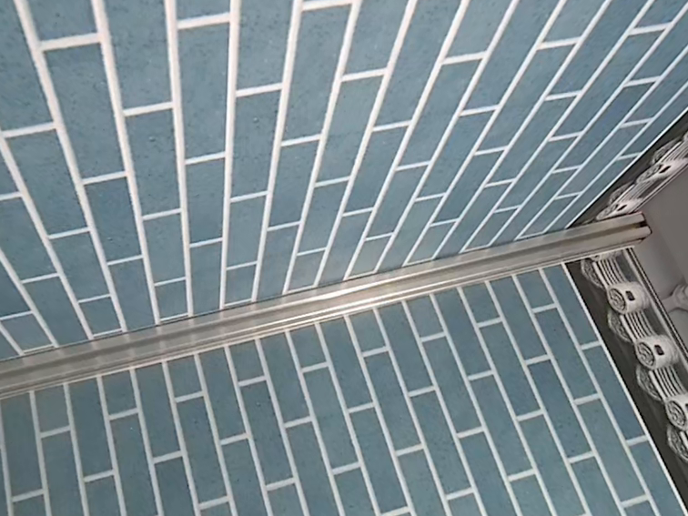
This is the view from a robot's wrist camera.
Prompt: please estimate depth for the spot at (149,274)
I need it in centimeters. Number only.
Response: 61.9

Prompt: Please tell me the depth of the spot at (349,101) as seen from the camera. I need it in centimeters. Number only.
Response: 50.9

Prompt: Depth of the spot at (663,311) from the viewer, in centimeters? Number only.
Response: 91.1

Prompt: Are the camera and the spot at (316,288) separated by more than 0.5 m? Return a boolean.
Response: true

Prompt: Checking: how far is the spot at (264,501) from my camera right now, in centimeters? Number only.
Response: 67.9

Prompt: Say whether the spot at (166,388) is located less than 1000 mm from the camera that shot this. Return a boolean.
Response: true

